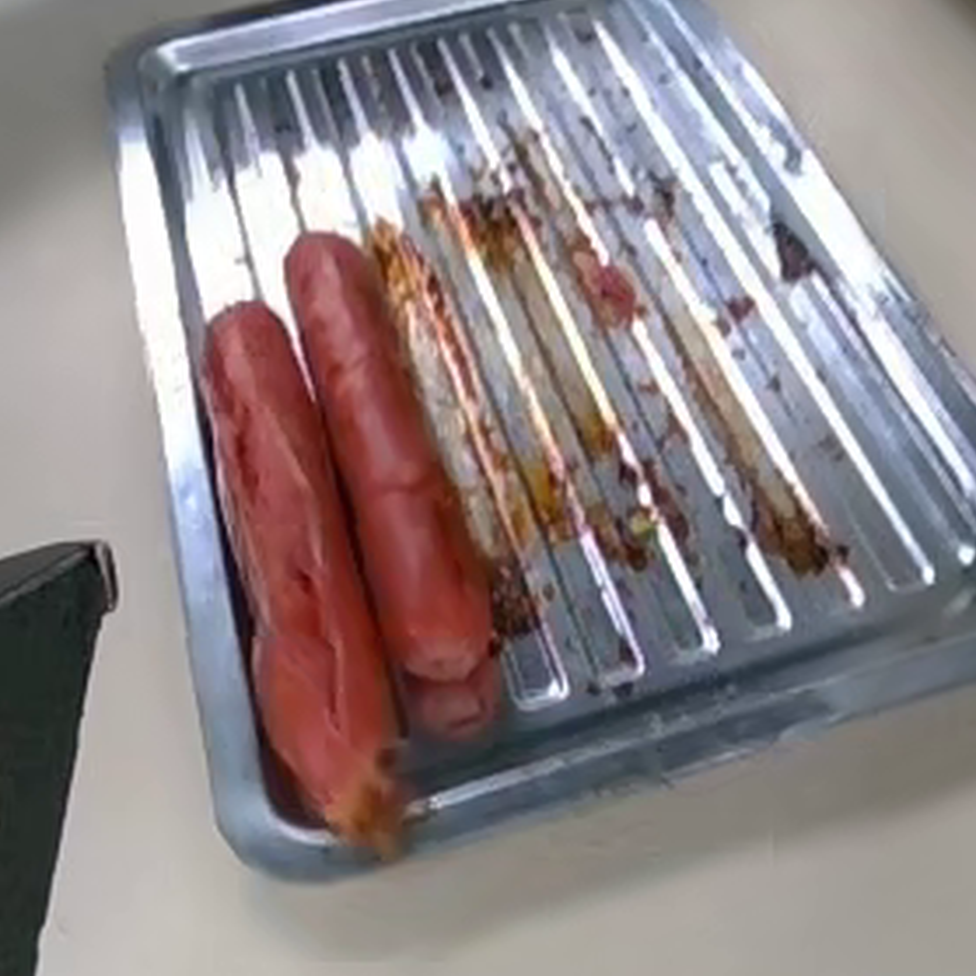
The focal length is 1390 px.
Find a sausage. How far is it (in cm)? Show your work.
Position in the image: (320, 659)
Endpoints: (246, 589), (356, 569)
Apparent size = √((356 − 246)² + (589 − 569)²) = 112 px
Physical size ≈ 1.8 cm
Distance from the camera = focal length × physical size / apparent size = 1390 × 1.8 / 112 = 22.3 cm
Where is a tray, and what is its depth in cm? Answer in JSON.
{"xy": [764, 522], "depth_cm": 25.3}
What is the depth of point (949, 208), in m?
0.319
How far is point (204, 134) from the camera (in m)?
0.331
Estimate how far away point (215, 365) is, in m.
0.258
